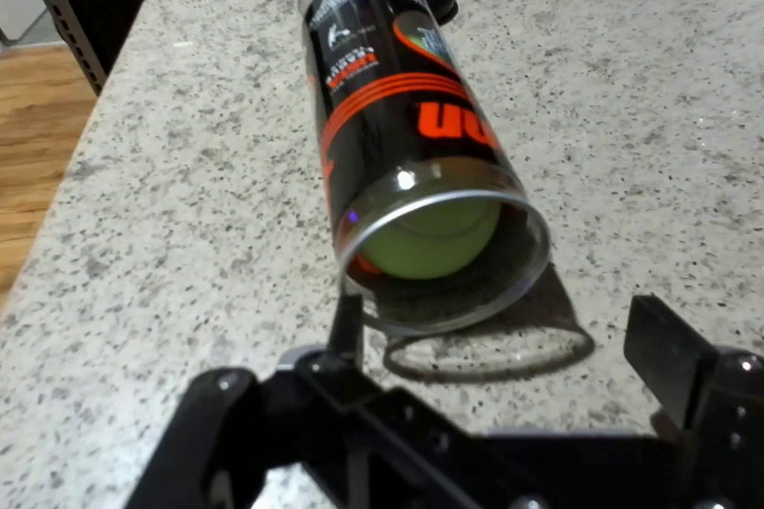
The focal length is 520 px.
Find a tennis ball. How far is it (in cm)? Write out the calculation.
Pixel: (425, 246)
Edges: (368, 260), (496, 223)
Apparent span = √((496 − 368)² + (260 − 223)²) = 133 px
True span ≈ 4.7 cm
Distance from the camera = focal length × true span / apparent span = 520 × 4.7 / 133 = 18.4 cm
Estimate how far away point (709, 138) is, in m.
0.276
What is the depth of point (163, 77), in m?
0.341
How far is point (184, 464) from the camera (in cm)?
8.6
